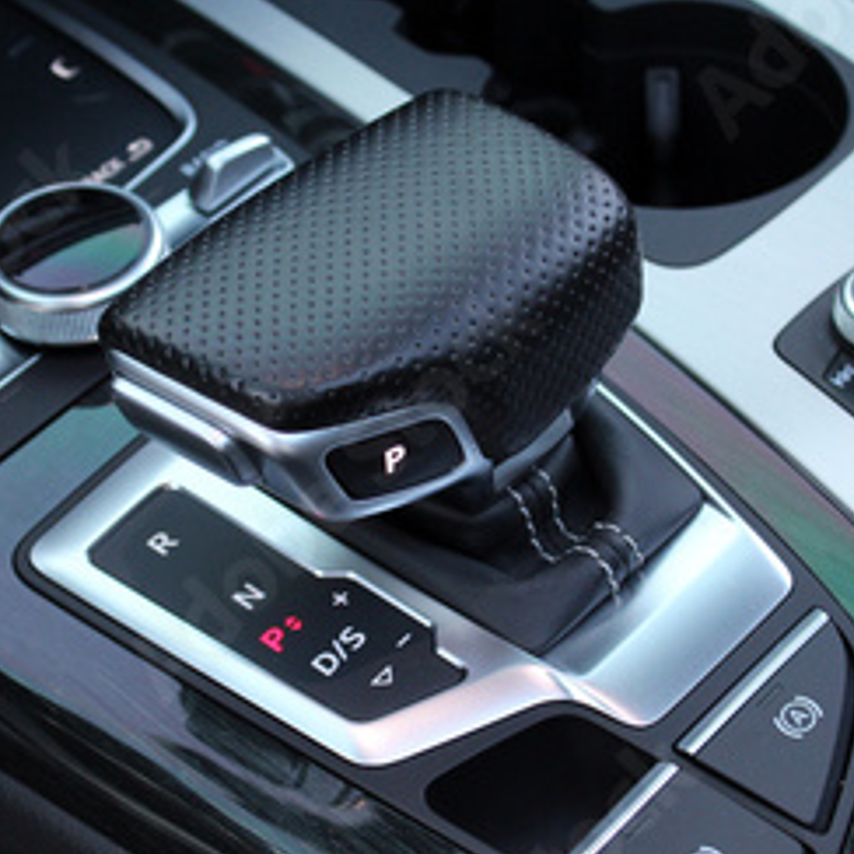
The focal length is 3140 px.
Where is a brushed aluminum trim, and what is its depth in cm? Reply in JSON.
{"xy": [498, 670], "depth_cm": 57.8}
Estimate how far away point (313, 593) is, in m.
0.589
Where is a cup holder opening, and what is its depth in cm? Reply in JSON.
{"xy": [666, 92], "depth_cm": 72.8}
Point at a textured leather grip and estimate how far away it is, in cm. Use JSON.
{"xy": [404, 285], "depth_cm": 53.6}
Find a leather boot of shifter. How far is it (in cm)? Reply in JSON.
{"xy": [544, 533], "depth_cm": 58.8}
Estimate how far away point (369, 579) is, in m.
0.590
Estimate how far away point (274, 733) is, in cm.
57.6
